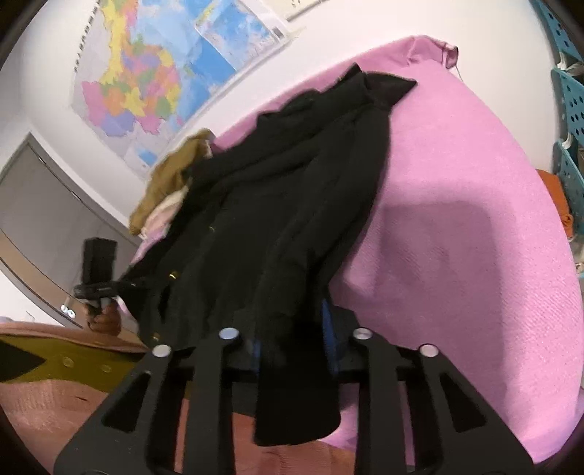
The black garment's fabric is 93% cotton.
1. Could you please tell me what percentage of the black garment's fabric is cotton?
The black garment's fabric is 93% cotton.
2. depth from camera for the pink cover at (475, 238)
Approx. 3.4 inches.
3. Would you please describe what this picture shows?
A black garment lies stretched out across a pink fabric cover, with a colourful map on the pale wall behind it and dark gripper parts in the foreground.
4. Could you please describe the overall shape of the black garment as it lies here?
Long and narrow, with uneven edges.
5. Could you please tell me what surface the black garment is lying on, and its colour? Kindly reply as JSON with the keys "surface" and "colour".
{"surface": "fabric cover", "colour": "pink"}
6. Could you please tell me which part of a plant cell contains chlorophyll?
Chlorophyll is found in the chloroplasts of a plant cell.
